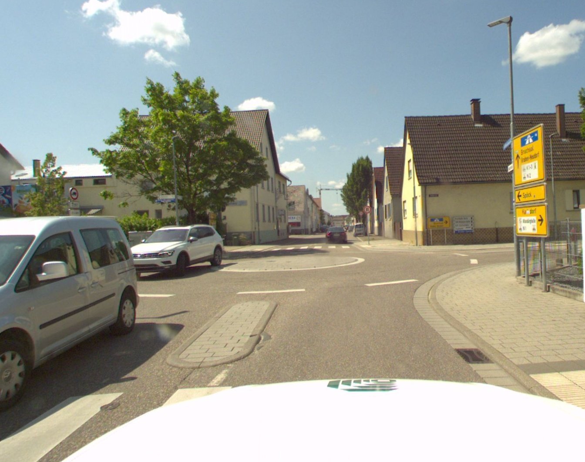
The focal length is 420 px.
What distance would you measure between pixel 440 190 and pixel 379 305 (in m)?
19.4

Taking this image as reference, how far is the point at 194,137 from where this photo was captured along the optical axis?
25407 millimetres

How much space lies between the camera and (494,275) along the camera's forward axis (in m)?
10.2

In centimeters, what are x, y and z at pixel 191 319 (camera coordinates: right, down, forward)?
(-165, 147, 757)

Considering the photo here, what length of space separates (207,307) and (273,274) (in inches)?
183

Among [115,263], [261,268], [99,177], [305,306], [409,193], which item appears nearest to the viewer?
[115,263]

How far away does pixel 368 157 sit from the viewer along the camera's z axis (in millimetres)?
53411

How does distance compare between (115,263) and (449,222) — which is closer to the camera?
(115,263)

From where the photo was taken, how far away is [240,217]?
40016mm

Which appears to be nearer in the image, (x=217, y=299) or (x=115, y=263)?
(x=115, y=263)

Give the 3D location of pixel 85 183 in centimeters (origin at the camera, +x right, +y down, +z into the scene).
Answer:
(-1855, -438, 4209)

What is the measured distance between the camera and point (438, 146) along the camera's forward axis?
2692 centimetres

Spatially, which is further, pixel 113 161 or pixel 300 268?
pixel 113 161

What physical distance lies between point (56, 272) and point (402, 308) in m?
5.07

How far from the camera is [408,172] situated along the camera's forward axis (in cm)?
2973

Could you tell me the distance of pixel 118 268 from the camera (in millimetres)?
6666

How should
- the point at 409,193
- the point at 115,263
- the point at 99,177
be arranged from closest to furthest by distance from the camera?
the point at 115,263 < the point at 409,193 < the point at 99,177

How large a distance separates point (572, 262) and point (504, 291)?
4.71ft

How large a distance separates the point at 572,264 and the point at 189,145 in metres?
22.6

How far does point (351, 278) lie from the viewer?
1155cm

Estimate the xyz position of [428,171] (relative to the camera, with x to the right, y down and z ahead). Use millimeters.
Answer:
(8686, -3691, 25523)

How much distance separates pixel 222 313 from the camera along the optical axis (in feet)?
24.8

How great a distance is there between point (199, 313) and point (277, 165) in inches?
1691
